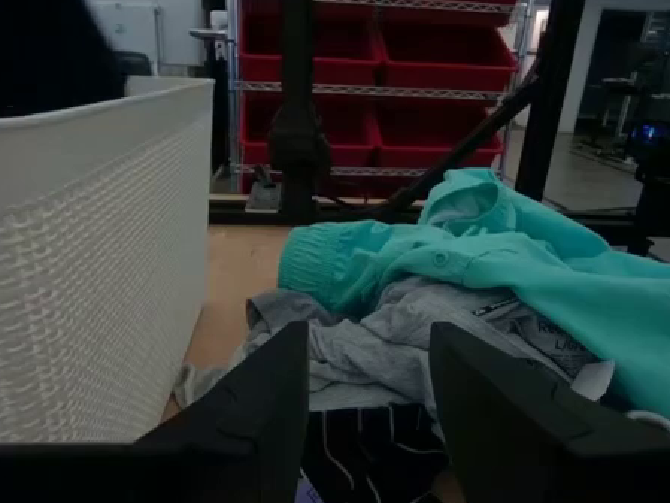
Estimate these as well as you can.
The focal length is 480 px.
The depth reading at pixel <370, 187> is 1994 mm.
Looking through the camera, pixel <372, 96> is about 1920 mm away.
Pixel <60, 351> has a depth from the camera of 160 mm.
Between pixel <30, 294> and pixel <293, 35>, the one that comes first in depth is pixel <30, 294>.
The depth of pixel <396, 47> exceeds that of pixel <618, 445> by 1834 mm.
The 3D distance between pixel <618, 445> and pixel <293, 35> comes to 666 mm.
